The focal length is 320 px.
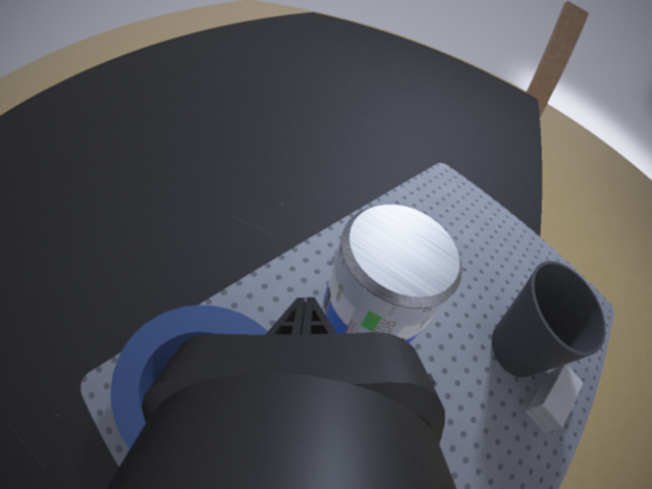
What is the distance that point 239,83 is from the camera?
53.4 cm

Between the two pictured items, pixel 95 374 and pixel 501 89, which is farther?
pixel 501 89

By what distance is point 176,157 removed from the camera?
36.9 centimetres

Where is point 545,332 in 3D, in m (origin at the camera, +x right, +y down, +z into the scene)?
(0.159, 0.064, 0.192)

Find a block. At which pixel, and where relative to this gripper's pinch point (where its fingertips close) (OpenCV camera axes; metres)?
(554,398), offset (0.207, 0.098, 0.044)

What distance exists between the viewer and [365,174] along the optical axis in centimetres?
39.9

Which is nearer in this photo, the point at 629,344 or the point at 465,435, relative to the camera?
the point at 465,435

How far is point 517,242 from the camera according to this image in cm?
36.5

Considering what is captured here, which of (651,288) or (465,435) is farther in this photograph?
(651,288)

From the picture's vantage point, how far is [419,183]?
15.96 inches

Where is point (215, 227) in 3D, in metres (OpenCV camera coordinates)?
(-0.109, -0.017, 0.307)

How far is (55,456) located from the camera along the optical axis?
14.2 cm

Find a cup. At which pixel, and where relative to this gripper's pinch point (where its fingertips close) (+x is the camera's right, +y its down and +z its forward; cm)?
(562, 312), offset (23.6, 2.9, 8.3)

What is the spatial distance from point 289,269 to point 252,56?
0.591m

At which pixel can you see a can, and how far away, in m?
(391,273), 0.163 m

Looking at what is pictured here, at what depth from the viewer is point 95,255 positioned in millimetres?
260

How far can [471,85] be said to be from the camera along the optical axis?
2.557 ft

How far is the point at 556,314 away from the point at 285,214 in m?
0.293

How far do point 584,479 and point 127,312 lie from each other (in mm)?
1334

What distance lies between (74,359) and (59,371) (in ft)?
0.061
